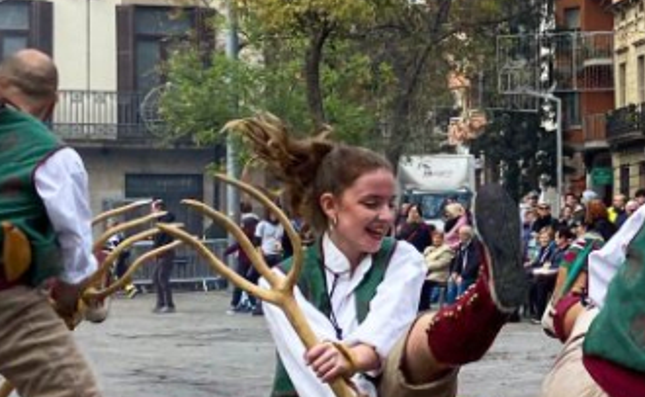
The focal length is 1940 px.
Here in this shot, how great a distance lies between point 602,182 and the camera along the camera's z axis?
67508 millimetres

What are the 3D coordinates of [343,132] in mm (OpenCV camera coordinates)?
(405, -1291, 37982)

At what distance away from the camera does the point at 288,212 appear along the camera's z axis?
5.09 metres

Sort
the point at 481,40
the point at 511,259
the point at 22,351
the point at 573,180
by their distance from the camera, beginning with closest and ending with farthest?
the point at 511,259
the point at 22,351
the point at 481,40
the point at 573,180

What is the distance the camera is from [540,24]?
64.3 metres

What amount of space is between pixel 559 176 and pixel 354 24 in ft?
104

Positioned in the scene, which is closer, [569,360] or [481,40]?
[569,360]

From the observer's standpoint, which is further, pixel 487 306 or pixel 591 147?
pixel 591 147

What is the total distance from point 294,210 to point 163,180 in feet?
138

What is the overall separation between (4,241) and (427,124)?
140ft

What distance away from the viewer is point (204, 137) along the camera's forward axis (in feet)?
128

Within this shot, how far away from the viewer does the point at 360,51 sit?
41886 mm

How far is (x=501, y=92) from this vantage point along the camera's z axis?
59350 millimetres

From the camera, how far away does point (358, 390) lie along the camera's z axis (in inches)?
177

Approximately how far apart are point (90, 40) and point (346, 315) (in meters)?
41.3

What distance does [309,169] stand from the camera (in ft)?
15.9

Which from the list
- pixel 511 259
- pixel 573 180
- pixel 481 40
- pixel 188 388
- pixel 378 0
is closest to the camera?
pixel 511 259

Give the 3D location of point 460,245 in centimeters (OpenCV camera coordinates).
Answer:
(181, 61, 2554)

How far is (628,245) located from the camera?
4.50 meters

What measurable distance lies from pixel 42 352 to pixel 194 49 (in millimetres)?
36438

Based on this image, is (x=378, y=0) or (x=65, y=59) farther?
(x=65, y=59)

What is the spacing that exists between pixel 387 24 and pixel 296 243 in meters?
34.2

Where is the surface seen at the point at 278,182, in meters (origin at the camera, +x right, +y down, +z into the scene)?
(-0.11, -0.04, 5.04)
